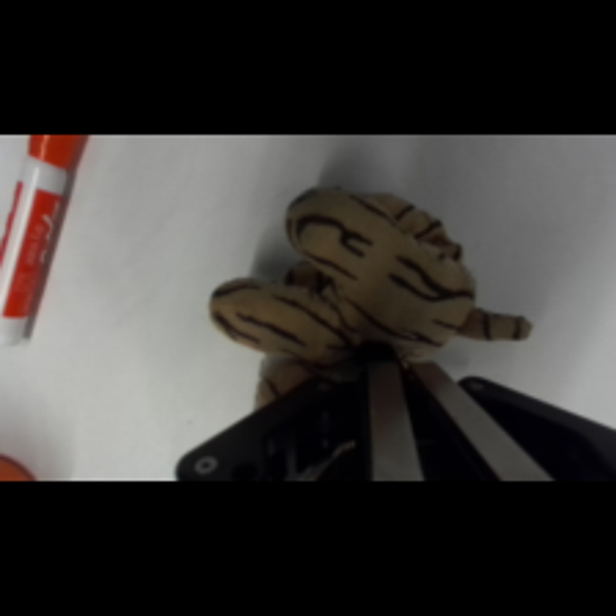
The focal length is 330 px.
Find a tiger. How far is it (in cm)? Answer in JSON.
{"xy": [372, 268], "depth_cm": 11.6}
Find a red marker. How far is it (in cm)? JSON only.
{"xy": [39, 193], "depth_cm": 15.2}
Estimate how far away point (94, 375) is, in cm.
18.0
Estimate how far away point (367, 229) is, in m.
0.114
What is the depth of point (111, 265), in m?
0.170
